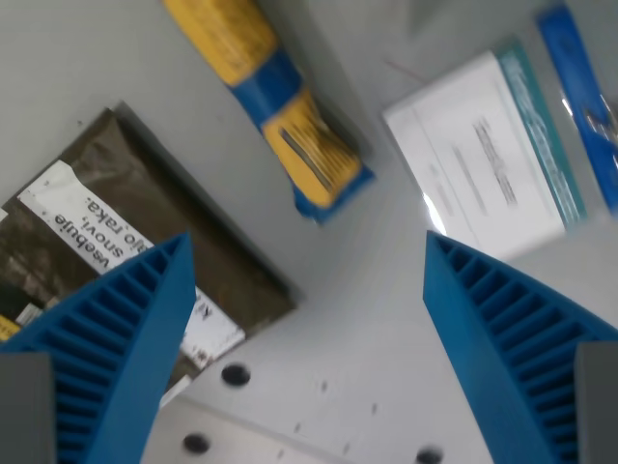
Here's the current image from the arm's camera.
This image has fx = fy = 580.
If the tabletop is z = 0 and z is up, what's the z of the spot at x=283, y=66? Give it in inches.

Relative to the tabletop, the height of the spot at x=283, y=66 is 1.1 in.

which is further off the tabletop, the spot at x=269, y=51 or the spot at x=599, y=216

Of the spot at x=269, y=51 and the spot at x=599, y=216, the spot at x=269, y=51 is higher.

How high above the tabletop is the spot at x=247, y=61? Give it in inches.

Relative to the tabletop, the height of the spot at x=247, y=61 is 1.3 in.

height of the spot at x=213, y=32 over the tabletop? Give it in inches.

Measured up from the tabletop, the spot at x=213, y=32 is at 1.3 in.

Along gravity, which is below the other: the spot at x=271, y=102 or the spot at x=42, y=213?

Of the spot at x=271, y=102 and the spot at x=42, y=213, the spot at x=42, y=213 is lower.

